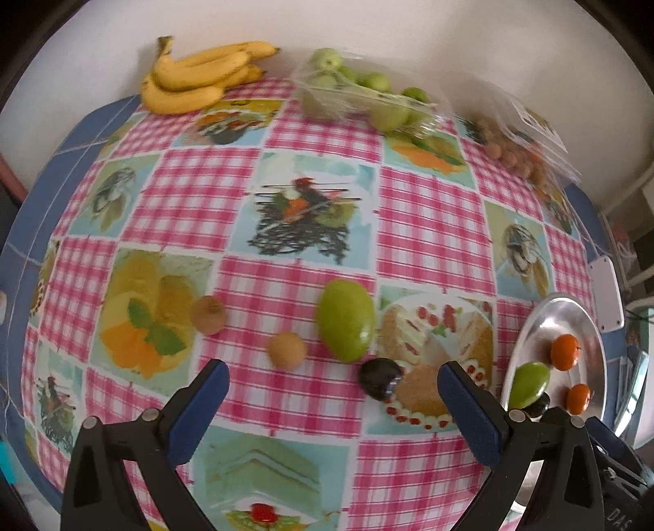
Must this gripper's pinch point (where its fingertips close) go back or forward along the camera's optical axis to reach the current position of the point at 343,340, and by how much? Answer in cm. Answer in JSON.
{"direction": "forward", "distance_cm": 2.0}

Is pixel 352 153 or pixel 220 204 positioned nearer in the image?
pixel 220 204

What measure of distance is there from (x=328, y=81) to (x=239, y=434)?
0.365 metres

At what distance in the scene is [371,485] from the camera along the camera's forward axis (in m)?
0.142

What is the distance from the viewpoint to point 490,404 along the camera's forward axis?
0.229 feet

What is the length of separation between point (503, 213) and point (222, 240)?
301mm

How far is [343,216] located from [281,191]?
6.1 cm

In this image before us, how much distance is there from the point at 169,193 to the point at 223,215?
0.246 feet

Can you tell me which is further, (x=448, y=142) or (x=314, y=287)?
(x=448, y=142)

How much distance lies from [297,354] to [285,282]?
0.189 ft

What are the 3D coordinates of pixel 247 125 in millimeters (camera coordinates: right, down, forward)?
(-98, -190, 238)

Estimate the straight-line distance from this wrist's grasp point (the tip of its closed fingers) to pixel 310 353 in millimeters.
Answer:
45

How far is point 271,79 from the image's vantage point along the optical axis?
289mm

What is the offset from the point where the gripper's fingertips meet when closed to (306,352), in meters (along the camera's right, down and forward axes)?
(-0.017, 0.011, 0.041)

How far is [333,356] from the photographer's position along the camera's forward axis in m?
0.172

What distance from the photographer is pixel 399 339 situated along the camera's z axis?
0.181 metres

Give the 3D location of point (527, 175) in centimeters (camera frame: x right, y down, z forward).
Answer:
(29.8, -17.0, 26.5)

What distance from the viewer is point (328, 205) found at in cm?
21.2

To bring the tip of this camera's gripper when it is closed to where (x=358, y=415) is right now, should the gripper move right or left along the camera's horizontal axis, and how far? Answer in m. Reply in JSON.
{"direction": "right", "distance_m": 0.019}

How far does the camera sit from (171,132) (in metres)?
0.230

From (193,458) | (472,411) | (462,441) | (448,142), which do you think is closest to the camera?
(472,411)

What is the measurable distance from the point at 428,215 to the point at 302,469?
0.239 m

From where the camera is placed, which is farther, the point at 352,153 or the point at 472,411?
the point at 352,153

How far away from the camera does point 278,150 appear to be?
226 mm

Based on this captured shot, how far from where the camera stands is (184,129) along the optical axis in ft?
0.761

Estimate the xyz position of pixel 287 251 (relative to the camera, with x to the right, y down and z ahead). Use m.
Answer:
(-0.034, -0.028, 0.194)

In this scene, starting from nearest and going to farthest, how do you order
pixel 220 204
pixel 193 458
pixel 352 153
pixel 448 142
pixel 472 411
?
pixel 472 411 < pixel 193 458 < pixel 220 204 < pixel 352 153 < pixel 448 142
